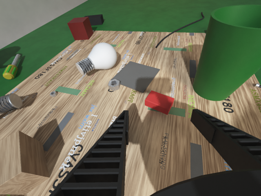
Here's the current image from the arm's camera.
How far do the fingertips need to slide left or right to match up with the bulb @ x=98, y=58? Answer in a sentence. -> My estimate is 9.4 centimeters left.
Measured only along the gripper's pointing direction, how far away from the fingertips is the nut @ x=113, y=82? Answer in a sentence. -> It's 9.8 centimeters.
Would you say the end effector should go up or down, in its camera view, to point directly at the drill bit @ x=72, y=54? Answer in a sentence. -> Camera frame says up.
